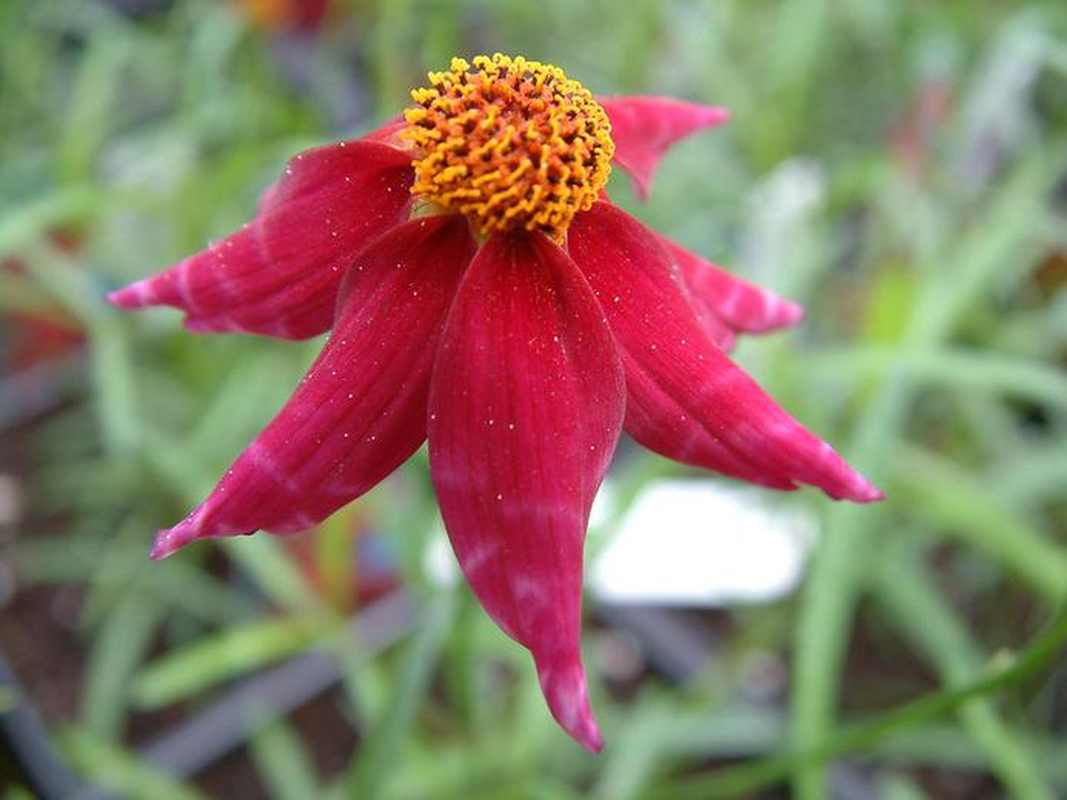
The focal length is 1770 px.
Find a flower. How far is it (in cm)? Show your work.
Location: (493, 337)
Endpoints: (240, 233), (875, 497)
Span in the image = sqrt((875 - 240)**2 + (497 - 233)**2) = 688 px
Real span ~ 4.5 cm
Distance = focal length * real span / span in the image = 1770 * 4.5 / 688 = 11.6 cm
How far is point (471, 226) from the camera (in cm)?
11.9
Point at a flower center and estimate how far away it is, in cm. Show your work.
Location: (508, 145)
Endpoints: (404, 114), (608, 173)
Span in the image = sqrt((608 - 404)**2 + (173 - 114)**2) = 212 px
Real span ~ 1.4 cm
Distance = focal length * real span / span in the image = 1770 * 1.4 / 212 = 11.7 cm
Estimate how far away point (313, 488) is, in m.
0.112
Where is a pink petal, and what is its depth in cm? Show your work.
Location: (527, 446)
Endpoints: (518, 234), (568, 733)
Span in the image = sqrt((568 - 518)**2 + (733 - 234)**2) = 501 px
Real span ~ 3.2 cm
Distance = focal length * real span / span in the image = 1770 * 3.2 / 501 = 11.3 cm
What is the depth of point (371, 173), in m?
0.121
